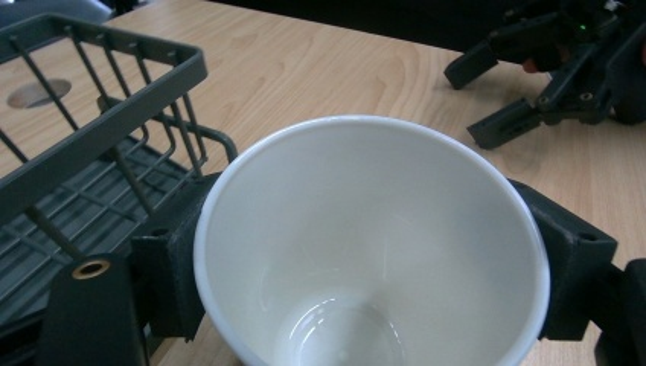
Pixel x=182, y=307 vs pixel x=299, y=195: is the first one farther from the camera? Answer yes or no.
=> No
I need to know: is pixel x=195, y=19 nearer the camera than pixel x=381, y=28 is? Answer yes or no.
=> Yes
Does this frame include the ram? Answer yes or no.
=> No
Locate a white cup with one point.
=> x=374, y=244
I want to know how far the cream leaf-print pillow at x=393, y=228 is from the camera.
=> There isn't a cream leaf-print pillow in this view.
